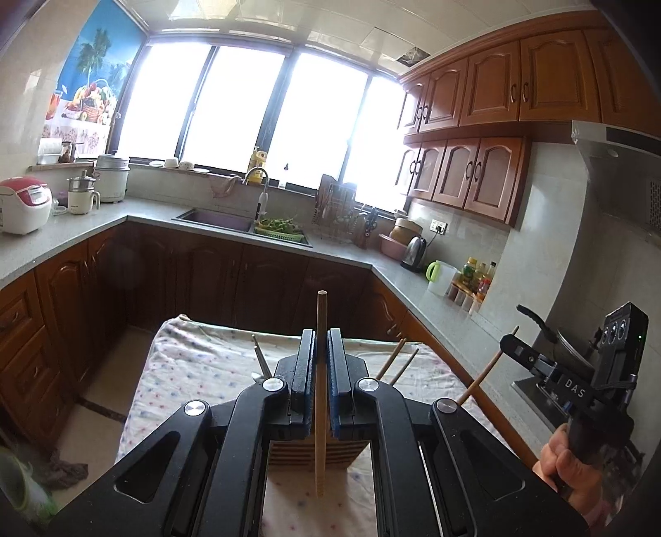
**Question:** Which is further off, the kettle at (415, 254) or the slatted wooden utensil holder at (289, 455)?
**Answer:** kettle

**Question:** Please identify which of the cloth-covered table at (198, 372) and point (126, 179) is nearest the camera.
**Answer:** cloth-covered table at (198, 372)

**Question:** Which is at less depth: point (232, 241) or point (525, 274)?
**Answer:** point (525, 274)

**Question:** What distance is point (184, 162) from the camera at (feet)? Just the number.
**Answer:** 5.2

